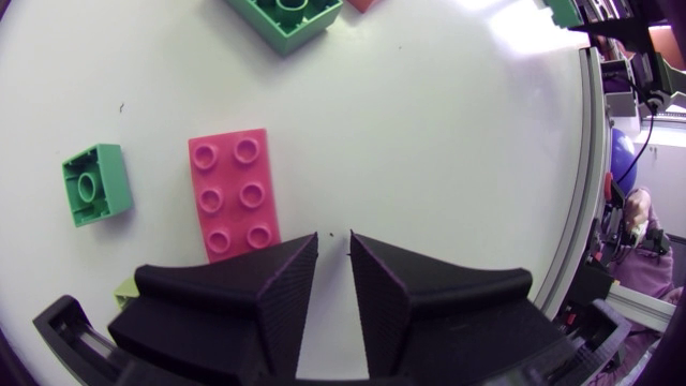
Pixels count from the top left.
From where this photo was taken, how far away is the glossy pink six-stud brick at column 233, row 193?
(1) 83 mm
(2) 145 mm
1
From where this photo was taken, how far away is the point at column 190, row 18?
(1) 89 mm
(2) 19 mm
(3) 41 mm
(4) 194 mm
1
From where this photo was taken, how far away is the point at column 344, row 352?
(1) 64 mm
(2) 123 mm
2
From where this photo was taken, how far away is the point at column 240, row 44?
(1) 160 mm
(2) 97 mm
2
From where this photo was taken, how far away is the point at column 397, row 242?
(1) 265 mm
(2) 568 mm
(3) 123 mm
3
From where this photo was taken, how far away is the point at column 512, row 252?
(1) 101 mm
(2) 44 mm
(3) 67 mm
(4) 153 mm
4
